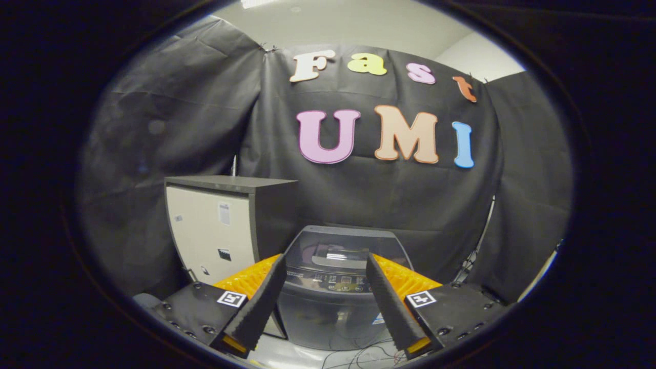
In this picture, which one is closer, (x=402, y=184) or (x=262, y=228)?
(x=262, y=228)

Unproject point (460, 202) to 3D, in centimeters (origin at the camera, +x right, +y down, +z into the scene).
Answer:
(69.8, 7.0, 71.1)

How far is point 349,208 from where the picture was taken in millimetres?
794

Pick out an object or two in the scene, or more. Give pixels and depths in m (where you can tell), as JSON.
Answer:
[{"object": "washing machine", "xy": [333, 302]}, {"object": "floor", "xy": [307, 356]}, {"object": "pale cabinet", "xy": [210, 233], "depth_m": 0.313}, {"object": "cables", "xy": [369, 356]}]

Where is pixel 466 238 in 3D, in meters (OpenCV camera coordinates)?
(0.810, 0.322, 0.728)

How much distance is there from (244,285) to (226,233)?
0.940 feet

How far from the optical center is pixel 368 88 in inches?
27.24

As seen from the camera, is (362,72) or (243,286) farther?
(362,72)

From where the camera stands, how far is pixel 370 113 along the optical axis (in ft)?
2.323

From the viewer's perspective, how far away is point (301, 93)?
0.728 metres

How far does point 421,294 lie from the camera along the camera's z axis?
0.064 meters

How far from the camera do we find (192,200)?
30.4 centimetres

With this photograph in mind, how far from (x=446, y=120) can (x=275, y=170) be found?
38.01 inches

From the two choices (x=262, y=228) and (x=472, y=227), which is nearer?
(x=262, y=228)

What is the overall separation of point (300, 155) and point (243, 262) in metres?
0.618

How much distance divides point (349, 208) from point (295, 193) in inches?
11.85

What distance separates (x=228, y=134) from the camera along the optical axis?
2.065 feet

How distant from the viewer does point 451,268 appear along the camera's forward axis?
76.9 cm
